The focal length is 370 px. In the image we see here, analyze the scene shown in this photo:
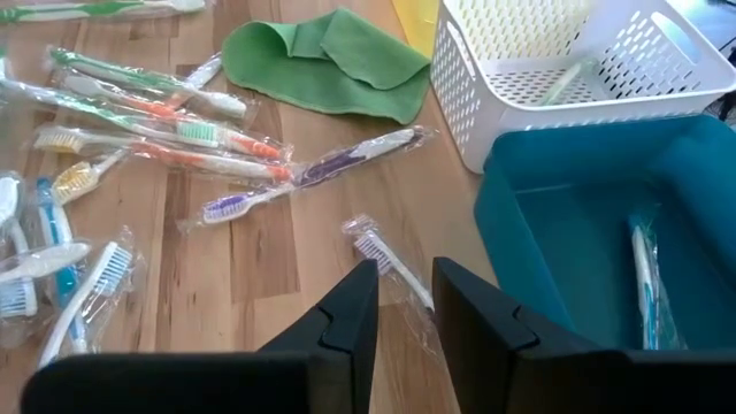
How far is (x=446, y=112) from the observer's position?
0.32m

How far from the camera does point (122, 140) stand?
0.28m

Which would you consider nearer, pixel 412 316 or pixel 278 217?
pixel 412 316

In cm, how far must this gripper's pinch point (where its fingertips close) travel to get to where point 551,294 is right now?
12.0

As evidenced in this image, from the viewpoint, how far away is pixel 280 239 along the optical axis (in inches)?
10.10

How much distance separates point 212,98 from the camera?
0.30 meters

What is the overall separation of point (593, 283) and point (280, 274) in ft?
0.71

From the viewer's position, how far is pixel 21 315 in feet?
0.70

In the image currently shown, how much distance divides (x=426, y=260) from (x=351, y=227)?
0.06m

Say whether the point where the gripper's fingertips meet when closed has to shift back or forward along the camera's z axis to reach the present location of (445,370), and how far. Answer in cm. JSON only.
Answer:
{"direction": "forward", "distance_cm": 11.4}

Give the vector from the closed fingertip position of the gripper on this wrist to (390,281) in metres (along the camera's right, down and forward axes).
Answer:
(-0.001, 0.031, 0.139)

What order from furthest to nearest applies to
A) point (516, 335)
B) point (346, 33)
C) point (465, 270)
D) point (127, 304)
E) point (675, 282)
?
point (346, 33), point (675, 282), point (127, 304), point (465, 270), point (516, 335)

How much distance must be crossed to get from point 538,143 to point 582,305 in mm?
114

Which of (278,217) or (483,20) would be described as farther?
(483,20)

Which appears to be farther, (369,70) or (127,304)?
(369,70)

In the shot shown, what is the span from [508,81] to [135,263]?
35.0cm

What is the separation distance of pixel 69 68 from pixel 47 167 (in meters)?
0.10

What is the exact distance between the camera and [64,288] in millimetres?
219

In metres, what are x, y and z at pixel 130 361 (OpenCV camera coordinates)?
(-0.023, 0.015, 0.035)

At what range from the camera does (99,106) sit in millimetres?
286

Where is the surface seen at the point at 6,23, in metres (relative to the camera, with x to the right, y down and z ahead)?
(-0.332, -0.165, 0.335)

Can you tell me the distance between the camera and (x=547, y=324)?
66 mm

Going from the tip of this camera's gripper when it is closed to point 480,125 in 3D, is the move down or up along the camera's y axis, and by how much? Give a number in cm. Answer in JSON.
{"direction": "up", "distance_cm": 7.5}

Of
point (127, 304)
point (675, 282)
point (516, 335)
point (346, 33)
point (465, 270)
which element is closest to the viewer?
point (516, 335)

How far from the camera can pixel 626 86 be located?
34.2 cm

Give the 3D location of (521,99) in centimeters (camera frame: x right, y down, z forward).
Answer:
(13.8, -10.1, 35.2)

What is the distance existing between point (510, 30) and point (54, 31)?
0.41m
